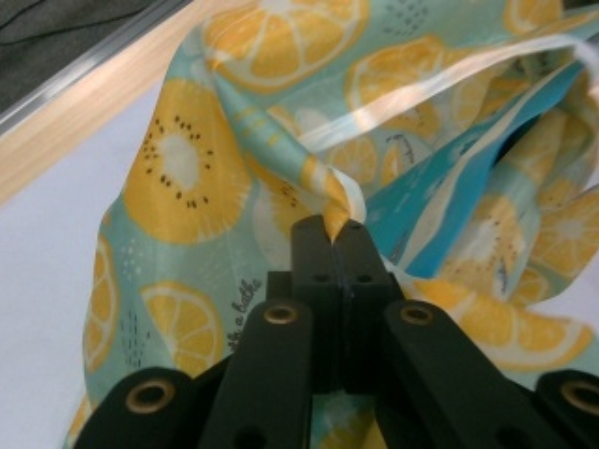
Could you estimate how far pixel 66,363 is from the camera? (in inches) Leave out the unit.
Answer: 11.7
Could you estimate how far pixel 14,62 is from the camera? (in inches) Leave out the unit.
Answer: 43.4
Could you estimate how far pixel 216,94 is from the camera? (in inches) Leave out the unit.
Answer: 4.8
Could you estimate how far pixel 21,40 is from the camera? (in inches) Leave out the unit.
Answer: 44.5
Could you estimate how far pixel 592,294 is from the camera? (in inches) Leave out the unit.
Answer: 14.7
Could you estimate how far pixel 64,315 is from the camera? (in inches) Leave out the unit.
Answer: 12.2
